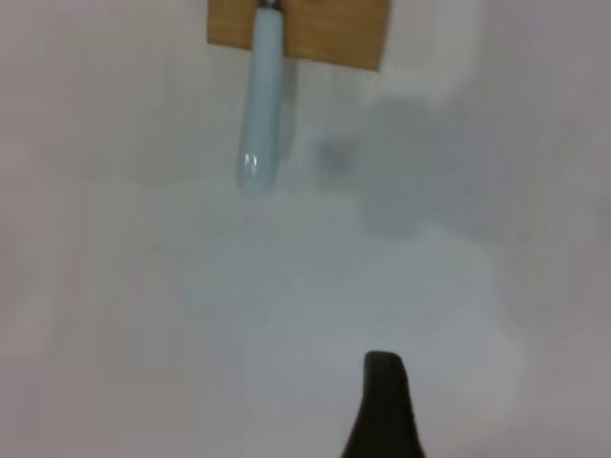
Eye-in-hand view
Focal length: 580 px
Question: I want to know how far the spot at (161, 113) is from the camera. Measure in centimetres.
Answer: 26.4

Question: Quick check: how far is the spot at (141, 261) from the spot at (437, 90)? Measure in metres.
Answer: 0.162

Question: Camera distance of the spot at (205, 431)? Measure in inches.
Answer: 12.7

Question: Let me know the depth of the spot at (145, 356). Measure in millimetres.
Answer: 309

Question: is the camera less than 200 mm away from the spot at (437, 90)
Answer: No

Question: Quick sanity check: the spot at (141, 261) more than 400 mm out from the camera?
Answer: No

